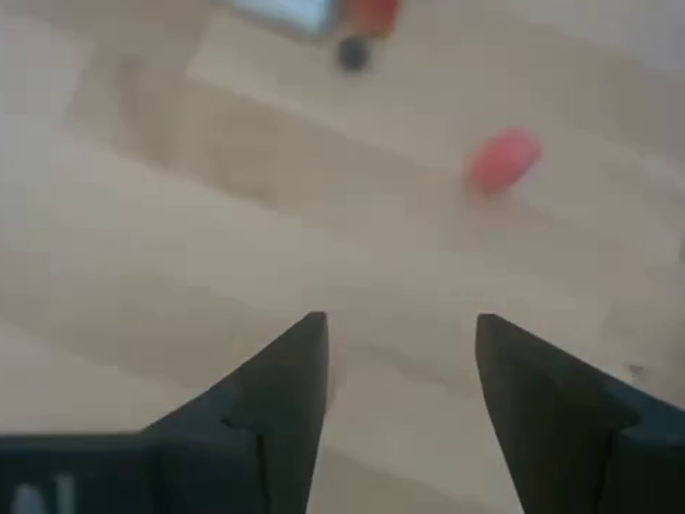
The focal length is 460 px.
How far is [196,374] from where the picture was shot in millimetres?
219

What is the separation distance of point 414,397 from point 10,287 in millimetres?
198

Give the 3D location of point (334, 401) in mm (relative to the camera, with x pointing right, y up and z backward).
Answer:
(-3, -67, -215)

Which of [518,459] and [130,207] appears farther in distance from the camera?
[130,207]

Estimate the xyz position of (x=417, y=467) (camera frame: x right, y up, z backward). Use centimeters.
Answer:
(3.5, -9.6, -21.0)

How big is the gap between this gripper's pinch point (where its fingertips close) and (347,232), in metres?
0.119

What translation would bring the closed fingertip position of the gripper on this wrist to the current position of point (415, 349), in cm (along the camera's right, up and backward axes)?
(1.9, -2.5, -10.7)

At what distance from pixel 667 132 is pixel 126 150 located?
0.878 feet

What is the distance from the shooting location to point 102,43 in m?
0.232

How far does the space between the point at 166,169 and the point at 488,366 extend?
0.187 meters

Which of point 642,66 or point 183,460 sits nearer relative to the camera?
point 183,460

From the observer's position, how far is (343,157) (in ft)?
0.743

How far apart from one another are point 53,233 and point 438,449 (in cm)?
20.9

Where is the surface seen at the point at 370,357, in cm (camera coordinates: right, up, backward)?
(1.3, -4.7, -21.6)

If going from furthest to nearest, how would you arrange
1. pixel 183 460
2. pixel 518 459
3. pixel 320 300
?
pixel 320 300 > pixel 518 459 > pixel 183 460

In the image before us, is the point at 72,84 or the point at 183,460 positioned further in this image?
the point at 72,84

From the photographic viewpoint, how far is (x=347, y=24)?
23.3cm

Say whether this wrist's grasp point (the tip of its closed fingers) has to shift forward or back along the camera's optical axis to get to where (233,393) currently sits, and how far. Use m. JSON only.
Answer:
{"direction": "back", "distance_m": 0.041}

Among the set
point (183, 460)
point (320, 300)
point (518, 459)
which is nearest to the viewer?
point (183, 460)

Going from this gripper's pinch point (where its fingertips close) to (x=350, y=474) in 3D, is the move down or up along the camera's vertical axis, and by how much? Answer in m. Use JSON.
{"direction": "down", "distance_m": 0.081}

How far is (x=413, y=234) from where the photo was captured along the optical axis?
0.221 metres

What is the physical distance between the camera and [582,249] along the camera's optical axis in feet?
0.712

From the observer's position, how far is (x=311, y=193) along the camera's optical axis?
0.225 metres

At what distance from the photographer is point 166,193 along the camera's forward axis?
228mm

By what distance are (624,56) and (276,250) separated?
0.200m

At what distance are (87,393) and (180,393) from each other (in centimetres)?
4.2

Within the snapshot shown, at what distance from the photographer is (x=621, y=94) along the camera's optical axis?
0.224 metres
